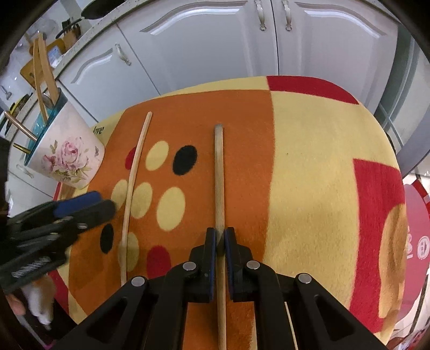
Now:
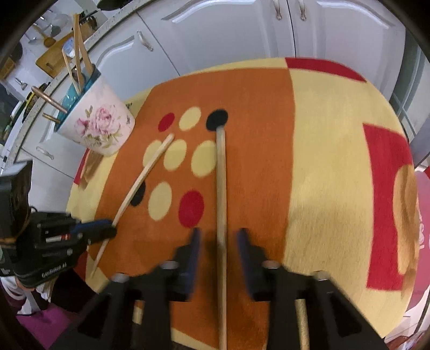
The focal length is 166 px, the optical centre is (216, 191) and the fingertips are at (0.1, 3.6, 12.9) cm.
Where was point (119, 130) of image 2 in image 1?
[87, 164]
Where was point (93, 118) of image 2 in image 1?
[59, 153]
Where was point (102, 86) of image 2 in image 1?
[67, 116]
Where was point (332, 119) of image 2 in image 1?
[317, 154]
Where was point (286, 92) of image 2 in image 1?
[266, 120]
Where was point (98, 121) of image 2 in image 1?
[64, 156]
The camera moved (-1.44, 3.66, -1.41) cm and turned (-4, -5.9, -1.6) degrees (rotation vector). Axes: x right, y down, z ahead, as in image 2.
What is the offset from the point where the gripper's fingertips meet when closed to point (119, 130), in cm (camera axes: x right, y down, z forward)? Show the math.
In image 1: (87, 164)
Lens distortion: too large to triangulate
Depth: about 21.7 cm
Right of the camera: about -15.4 cm
Down from the camera: about -9.6 cm
From the fingertips = (right, down, depth) - fingertips = (-15.4, -9.6, 21.7) - (0.1, 3.6, 12.9) = (-15.5, -13.2, 8.8) cm
Is that point where the fingertips would close? no
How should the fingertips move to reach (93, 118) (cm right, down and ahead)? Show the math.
In image 1: (59, 153)
Lens distortion: too large to triangulate
Depth: about 16.7 cm
Right of the camera: about -17.2 cm
Down from the camera: about -10.2 cm
From the fingertips = (right, down, depth) - fingertips = (-17.2, -10.2, 16.7) - (0.1, 3.6, 12.9) = (-17.3, -13.8, 3.8) cm
Is that point where the fingertips would close? no
